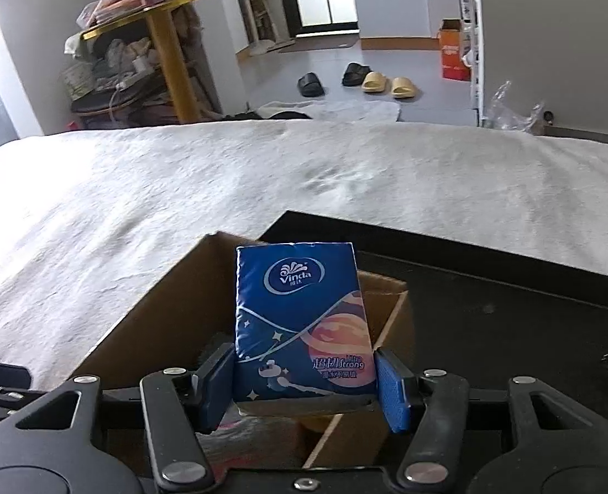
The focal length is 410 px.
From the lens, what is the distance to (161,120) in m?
1.398

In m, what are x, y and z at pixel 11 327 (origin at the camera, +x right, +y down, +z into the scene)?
(-0.363, 0.098, 0.409)

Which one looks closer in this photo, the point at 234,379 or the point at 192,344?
the point at 234,379

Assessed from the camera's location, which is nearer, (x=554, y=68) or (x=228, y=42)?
(x=554, y=68)

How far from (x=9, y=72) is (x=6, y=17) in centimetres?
23.0

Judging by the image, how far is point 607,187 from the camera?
0.397 metres

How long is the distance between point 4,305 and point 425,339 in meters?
0.518

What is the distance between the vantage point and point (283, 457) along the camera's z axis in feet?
0.678

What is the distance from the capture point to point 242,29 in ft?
9.005

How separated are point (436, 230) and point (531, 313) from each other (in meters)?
0.143

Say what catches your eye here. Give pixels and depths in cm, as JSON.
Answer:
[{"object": "black tray", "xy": [516, 299], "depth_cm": 30.7}, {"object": "glossy plastic-wrapped tissue pack", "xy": [303, 321], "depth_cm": 12.7}]

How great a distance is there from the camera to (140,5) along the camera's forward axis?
34.50 inches

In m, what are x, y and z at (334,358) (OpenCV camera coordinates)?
(0.009, 0.033, 0.120)

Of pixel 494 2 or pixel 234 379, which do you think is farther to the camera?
pixel 494 2

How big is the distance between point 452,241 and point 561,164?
259mm

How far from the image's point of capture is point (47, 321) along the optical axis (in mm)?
406

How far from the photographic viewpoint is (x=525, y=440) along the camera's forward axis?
6.1 cm

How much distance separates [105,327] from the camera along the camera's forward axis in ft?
1.241
